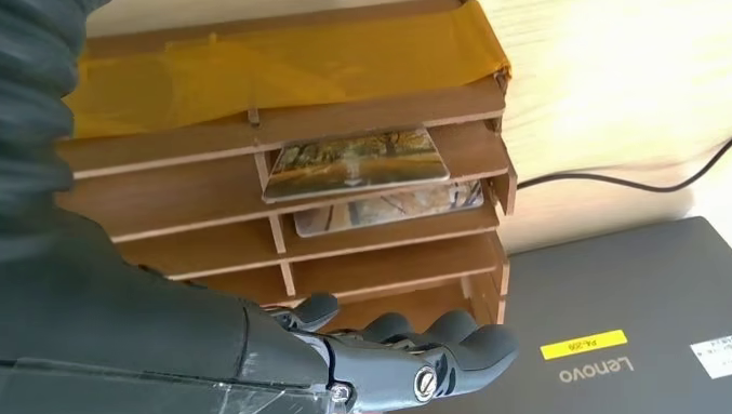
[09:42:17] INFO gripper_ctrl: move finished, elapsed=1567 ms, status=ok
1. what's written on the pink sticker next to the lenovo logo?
that sticker is yellow, not pink
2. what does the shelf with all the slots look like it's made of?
it looks like it's made of thin brown wooden boards.
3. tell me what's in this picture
a black robotic hand reaches in front of a brown slotted shelf holding two picture cards, with a dark lenovo laptop and a black cable on the light surface beside it.
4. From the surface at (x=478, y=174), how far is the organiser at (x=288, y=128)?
about 7.8 cm
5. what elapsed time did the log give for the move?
the log gives an elapsed time of 1567 ms.
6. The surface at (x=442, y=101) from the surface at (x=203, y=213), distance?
about 10.6 cm
